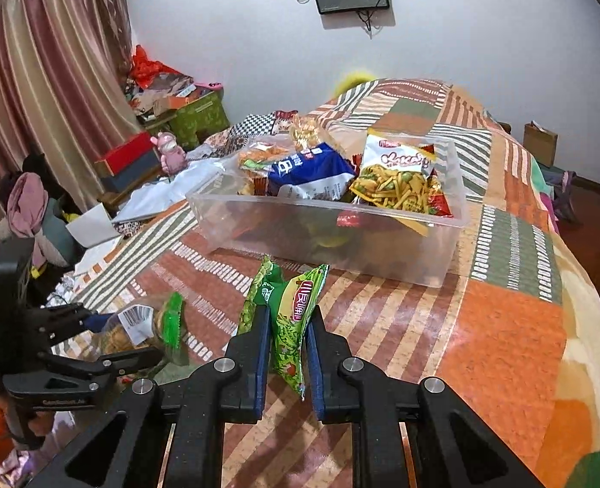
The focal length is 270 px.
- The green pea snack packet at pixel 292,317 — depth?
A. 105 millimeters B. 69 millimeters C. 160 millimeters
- A
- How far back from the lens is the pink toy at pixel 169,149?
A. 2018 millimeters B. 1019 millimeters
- B
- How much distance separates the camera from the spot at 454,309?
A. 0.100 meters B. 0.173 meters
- B
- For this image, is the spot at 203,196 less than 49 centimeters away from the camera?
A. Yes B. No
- A
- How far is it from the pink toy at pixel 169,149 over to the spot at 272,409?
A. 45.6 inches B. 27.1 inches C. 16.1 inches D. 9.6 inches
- A
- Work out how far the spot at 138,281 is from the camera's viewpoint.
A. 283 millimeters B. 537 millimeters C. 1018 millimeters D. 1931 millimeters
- A
